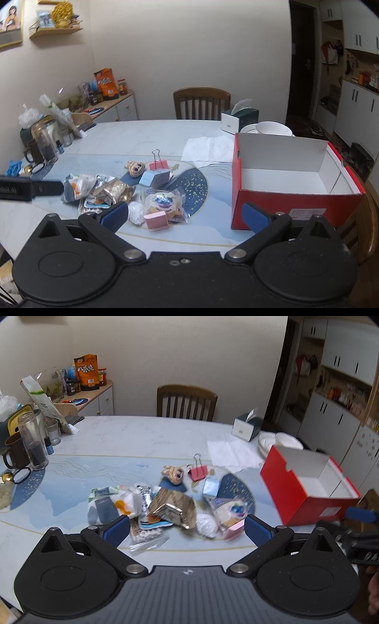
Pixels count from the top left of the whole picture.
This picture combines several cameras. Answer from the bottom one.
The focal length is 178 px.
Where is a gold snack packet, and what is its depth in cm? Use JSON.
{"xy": [174, 507], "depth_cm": 33.4}
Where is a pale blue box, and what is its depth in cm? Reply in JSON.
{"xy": [211, 484], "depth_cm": 38.4}
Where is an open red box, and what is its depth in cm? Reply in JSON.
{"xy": [305, 501], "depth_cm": 31.7}
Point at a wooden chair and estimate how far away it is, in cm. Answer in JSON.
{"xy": [187, 402], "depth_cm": 133.1}
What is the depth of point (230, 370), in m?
1.18
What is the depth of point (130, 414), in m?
1.37
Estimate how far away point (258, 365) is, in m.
1.15
